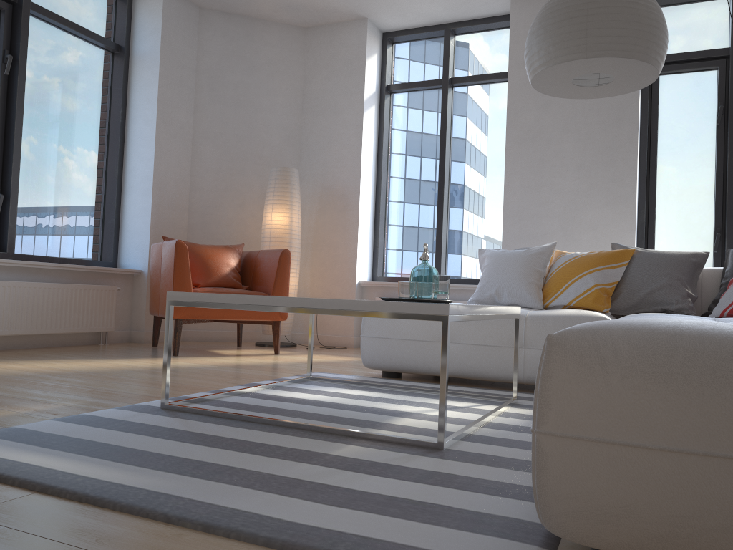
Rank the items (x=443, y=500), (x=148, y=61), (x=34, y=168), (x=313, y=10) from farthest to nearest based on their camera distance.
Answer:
(x=313, y=10)
(x=148, y=61)
(x=34, y=168)
(x=443, y=500)

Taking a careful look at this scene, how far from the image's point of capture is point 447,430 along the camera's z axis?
217cm

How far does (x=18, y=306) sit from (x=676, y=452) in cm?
427

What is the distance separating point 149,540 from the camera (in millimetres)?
1146

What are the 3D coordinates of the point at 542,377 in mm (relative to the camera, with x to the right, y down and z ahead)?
(307, 178, 1110)

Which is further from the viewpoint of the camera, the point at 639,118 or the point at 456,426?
the point at 639,118

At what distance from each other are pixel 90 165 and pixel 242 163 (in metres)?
1.28

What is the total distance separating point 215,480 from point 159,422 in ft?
2.27

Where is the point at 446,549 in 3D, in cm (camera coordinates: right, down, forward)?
(14, 49, 113)

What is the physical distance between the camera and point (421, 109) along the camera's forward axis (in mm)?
6016

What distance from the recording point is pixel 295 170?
5524 millimetres

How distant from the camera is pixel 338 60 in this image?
5891 millimetres

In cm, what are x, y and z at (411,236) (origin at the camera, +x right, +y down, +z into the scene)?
(43, -36, 600)

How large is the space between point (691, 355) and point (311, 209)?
5065 mm

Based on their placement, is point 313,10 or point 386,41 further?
point 386,41

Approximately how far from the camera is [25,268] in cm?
438

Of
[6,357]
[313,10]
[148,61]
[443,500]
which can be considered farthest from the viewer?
[313,10]

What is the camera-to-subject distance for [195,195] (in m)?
5.67

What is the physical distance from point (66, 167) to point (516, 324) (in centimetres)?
389

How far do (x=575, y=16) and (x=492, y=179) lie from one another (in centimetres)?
314

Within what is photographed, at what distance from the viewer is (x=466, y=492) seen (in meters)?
1.48

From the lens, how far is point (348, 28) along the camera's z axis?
19.2 ft

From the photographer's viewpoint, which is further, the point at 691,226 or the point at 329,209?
the point at 329,209
